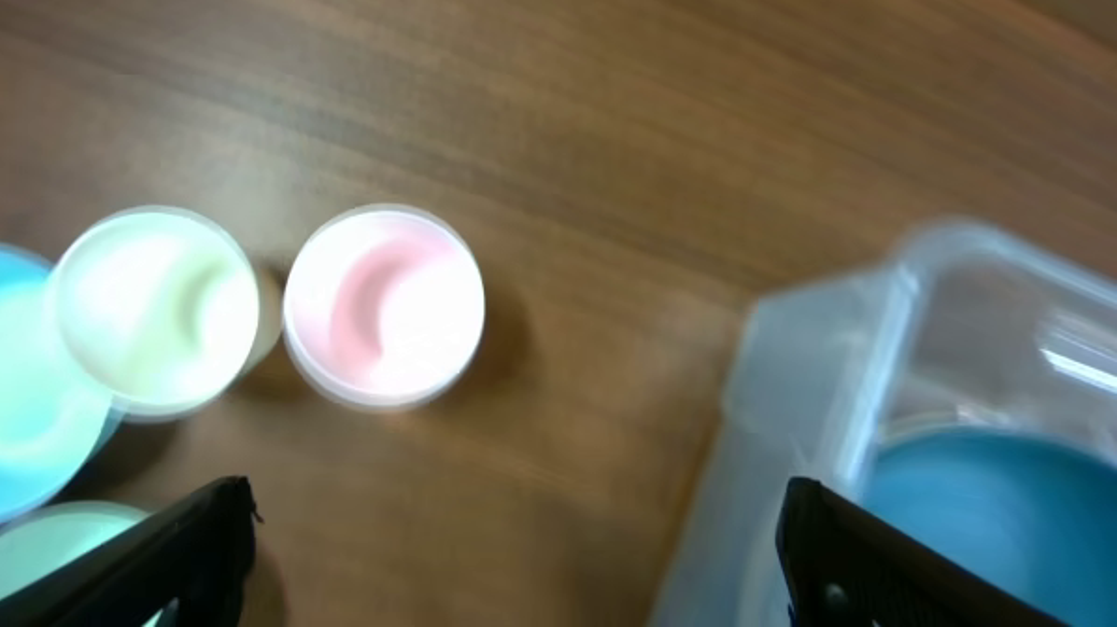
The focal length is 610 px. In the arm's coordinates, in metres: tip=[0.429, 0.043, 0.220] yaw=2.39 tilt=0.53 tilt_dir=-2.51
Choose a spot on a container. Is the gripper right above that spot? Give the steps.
Container: at (957, 338)
Where the gripper would land: (470, 382)
Error right in the image ≈ 0.289 m
Error up in the image ≈ 0.026 m
Image right, in the arm's axes = (cos(yaw), sin(yaw)) = (cos(2.39), sin(2.39)) = (-0.731, 0.683)
Image up, in the arm's axes = (-sin(yaw), cos(yaw)) = (-0.683, -0.731)
Move = error right × image right + error up × image up = 0.289 × (-0.731, 0.683) + 0.026 × (-0.683, -0.731) = (-0.229, 0.178) m
Target = tip + move = (0.429, 0.043) + (-0.229, 0.178) = (0.200, 0.221) m
Distance to move = √((-0.229)² + 0.178²) = 0.290 m
Lined up (within 0.02 m)? 0.290 ≥ 0.02, so no
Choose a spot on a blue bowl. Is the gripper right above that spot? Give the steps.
Blue bowl: at (1002, 497)
Where the gripper would land: (470, 382)
Error right in the image ≈ 0.266 m
Error up in the image ≈ -0.053 m
Image right, in the arm's axes = (cos(yaw), sin(yaw)) = (cos(2.39), sin(2.39)) = (-0.731, 0.683)
Image up, in the arm's axes = (-sin(yaw), cos(yaw)) = (-0.683, -0.731)
Move = error right × image right + error up × image up = 0.266 × (-0.731, 0.683) + (-0.053) × (-0.683, -0.731) = (-0.158, 0.220) m
Target = tip + move = (0.429, 0.043) + (-0.158, 0.220) = (0.271, 0.263) m
Distance to move = √((-0.158)² + 0.220²) = 0.271 m
Lined up (within 0.02 m)? 0.271 ≥ 0.02, so no
